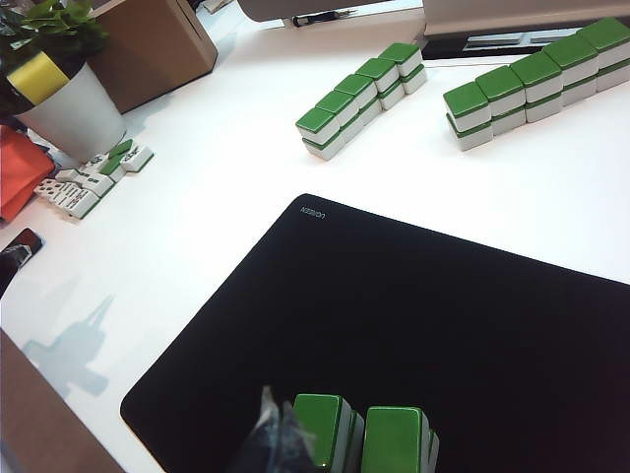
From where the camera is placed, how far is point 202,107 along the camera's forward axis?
2.627 feet

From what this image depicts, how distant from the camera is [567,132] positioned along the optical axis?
0.410m

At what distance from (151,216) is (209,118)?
219mm

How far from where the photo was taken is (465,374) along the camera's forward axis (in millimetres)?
306

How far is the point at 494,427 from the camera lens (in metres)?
0.278

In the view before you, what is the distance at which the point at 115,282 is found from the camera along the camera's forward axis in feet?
1.833

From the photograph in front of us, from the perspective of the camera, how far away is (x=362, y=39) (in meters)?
0.707

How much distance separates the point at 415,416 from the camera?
25.7 centimetres

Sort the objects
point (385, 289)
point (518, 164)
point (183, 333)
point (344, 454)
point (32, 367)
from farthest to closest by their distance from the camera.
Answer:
point (32, 367) → point (183, 333) → point (518, 164) → point (385, 289) → point (344, 454)

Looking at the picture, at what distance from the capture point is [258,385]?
14.55 inches

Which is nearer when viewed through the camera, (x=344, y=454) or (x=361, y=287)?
(x=344, y=454)

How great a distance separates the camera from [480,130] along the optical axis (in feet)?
1.426

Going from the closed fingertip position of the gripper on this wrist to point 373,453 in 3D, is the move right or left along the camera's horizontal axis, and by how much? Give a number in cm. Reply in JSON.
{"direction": "right", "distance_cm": 3.9}

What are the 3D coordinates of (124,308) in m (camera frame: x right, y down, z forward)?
(-0.225, 0.085, 0.516)

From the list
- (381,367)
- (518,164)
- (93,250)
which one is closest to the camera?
(381,367)

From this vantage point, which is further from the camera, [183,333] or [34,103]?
[34,103]

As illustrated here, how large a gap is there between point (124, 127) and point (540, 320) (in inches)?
32.11

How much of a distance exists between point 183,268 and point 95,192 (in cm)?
30.1

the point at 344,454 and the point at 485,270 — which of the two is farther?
the point at 485,270

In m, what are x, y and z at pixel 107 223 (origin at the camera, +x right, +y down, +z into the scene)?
(-0.316, -0.018, 0.667)

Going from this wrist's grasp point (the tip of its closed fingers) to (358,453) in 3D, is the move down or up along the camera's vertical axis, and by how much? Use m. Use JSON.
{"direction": "down", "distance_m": 0.100}

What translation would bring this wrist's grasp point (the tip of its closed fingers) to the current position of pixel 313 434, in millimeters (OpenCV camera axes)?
(5, 83, 176)

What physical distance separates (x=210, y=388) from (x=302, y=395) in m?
0.129

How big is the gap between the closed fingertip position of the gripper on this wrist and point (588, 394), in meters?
0.248

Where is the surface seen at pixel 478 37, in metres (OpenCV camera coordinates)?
(0.203, -0.253, 0.578)

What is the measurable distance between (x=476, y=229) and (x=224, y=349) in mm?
248

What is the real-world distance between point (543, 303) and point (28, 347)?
1.878ft
